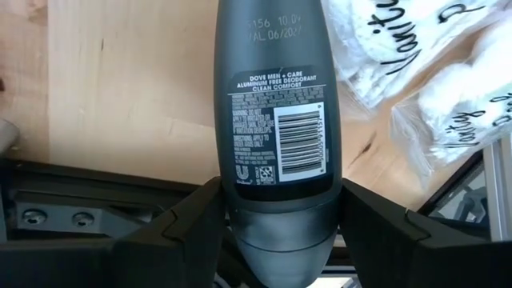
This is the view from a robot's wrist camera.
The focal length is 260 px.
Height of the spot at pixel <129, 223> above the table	3 centimeters
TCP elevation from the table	5 centimeters
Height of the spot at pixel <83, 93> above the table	0 centimeters
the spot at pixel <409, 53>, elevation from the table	3 centimeters
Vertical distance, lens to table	13 centimeters
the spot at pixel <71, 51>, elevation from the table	0 centimeters
